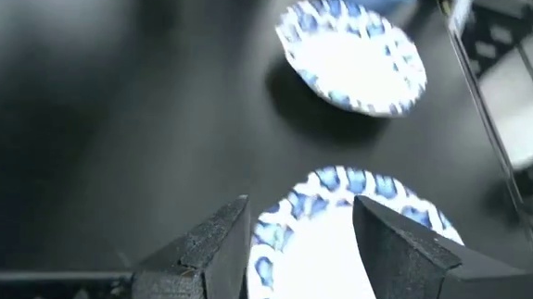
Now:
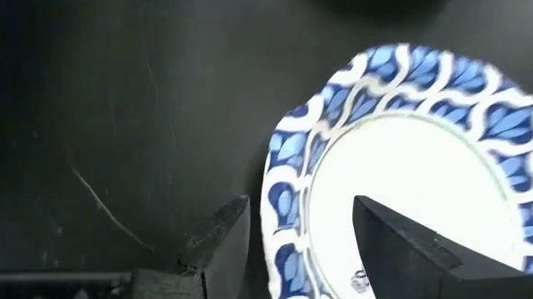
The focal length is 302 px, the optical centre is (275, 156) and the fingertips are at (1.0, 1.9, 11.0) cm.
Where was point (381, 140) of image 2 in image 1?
[332, 229]
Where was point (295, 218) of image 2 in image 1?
[270, 281]
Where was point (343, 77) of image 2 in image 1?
[302, 187]
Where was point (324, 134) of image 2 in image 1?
[291, 225]
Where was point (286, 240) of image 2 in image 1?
[265, 294]
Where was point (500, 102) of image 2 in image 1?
[407, 205]
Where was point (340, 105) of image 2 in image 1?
[302, 205]
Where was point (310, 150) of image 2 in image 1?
[281, 235]
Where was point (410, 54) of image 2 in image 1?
[345, 173]
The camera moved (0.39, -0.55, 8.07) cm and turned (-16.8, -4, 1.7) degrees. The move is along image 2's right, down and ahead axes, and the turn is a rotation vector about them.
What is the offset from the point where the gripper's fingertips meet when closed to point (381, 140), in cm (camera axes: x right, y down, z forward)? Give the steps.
In image 1: (332, 229)
Lens distortion: small
Corrected for the turn = (332, 229) rotated by (16.8, 4, -1.7) degrees = (353, 137)
Disparity in x = 353 − 381 = -28 px
Pixels from centre = 353 − 275 = 78 px
Depth = (focal length × move right − pixels from centre × move ahead) ÷ disparity = (302 × 0.39 − 78 × 8.07) ÷ (-28) = (117.78 − 629.46) ÷ (-28) = -511.68 ÷ (-28) = 18.3 cm
Right of the camera = (x − centre x) × depth ÷ focal length = (381 − 275) × 18.3 ÷ 302 = 6.4 cm
Down from the camera = (y − centre y) × depth ÷ focal length = (140 − 156) × 18.3 ÷ 302 = -1.0 cm
From the fingertips = (right, down, depth) − fingertips = (6.4, -1.0, 18.3) − (1.0, 1.9, 11.0) = (5.4, -2.9, 7.3) cm
Would closing now pinch that exact spot? no
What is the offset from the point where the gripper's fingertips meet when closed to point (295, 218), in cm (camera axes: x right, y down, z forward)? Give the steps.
In image 1: (270, 281)
Lens distortion: small
Corrected for the turn = (270, 281) rotated by (16.8, 4, -1.7) degrees = (293, 186)
Disparity in y = 186 − 218 = -32 px
Pixels from centre = 186 − 156 = 30 px
Depth = (focal length × move down − pixels from centre × move ahead) ÷ disparity = (302 × (-0.55) − 30 × 8.07) ÷ (-32) = (-166.1 − 242.1) ÷ (-32) = -408.2 ÷ (-32) = 12.8 cm
Right of the camera = (x − centre x) × depth ÷ focal length = (295 − 275) × 12.8 ÷ 302 = 0.8 cm
Down from the camera = (y − centre y) × depth ÷ focal length = (218 − 156) × 12.8 ÷ 302 = 2.6 cm
From the fingertips = (right, down, depth) − fingertips = (0.8, 2.6, 12.8) − (1.0, 1.9, 11.0) = (-0.2, 0.7, 1.8) cm
Would closing now pinch that exact spot? maybe
